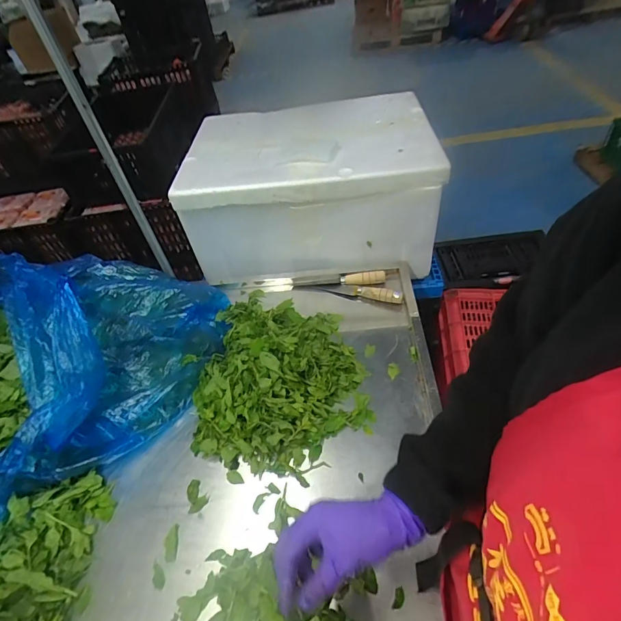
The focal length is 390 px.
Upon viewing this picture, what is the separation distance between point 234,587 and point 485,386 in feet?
1.339

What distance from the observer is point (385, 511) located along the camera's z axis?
36.8 cm

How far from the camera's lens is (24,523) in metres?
0.565

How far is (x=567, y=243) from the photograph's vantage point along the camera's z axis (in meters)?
0.284

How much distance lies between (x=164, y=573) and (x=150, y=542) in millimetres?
48

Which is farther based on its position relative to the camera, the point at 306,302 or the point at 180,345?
the point at 306,302

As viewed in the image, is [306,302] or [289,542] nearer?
[289,542]

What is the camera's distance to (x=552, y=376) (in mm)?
249

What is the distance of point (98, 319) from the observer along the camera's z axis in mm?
715

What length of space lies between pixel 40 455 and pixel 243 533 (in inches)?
13.11

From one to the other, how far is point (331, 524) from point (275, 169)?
63.9 centimetres

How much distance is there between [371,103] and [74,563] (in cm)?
102.8

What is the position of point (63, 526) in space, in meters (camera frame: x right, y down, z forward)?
(-0.356, 0.312, 0.558)

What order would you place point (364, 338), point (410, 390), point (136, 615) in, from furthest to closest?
point (364, 338) → point (410, 390) → point (136, 615)

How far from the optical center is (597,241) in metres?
0.249

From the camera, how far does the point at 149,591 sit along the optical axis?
51.5 cm

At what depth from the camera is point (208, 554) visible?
53.5 centimetres

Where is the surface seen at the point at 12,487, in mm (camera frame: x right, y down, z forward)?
(-446, 265, 579)

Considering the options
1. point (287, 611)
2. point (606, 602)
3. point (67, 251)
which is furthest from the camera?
point (67, 251)

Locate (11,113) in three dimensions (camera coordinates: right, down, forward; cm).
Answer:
(-120.3, -79.1, 155.3)

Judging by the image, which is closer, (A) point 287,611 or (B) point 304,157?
(A) point 287,611

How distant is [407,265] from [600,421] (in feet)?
2.201

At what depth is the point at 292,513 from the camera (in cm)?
55.2
